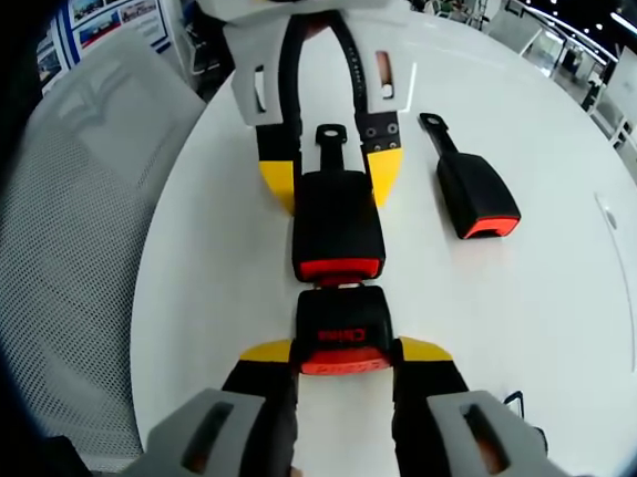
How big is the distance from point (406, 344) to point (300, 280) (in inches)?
2.76

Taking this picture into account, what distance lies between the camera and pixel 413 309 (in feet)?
0.431

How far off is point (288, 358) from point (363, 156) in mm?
112

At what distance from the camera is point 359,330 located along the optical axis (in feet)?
0.350

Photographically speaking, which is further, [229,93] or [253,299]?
[229,93]

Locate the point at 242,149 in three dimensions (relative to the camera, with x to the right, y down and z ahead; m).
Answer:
(-0.076, -0.086, 0.210)

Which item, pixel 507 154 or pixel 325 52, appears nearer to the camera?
pixel 507 154

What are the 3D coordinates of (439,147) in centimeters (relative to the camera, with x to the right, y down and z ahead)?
(11.1, -8.5, 18.6)

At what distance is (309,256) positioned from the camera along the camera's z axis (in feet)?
0.398

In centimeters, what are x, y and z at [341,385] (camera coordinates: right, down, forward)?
(1.2, 8.4, 11.5)

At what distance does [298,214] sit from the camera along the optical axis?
13.6 centimetres

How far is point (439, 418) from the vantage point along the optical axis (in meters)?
0.045

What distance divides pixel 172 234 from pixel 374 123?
0.575 feet

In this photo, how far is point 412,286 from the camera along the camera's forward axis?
13.8cm

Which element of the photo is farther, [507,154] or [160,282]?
[507,154]

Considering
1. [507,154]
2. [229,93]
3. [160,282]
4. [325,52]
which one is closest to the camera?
[160,282]

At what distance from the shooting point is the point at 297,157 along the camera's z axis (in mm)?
133

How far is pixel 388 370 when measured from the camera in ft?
0.381

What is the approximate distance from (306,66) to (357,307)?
36.0cm

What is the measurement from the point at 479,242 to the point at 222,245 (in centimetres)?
19.2

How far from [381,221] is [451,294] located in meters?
0.070

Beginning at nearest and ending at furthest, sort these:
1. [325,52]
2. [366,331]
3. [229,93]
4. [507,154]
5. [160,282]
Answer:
[366,331] < [160,282] < [507,154] < [229,93] < [325,52]

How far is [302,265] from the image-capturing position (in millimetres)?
122
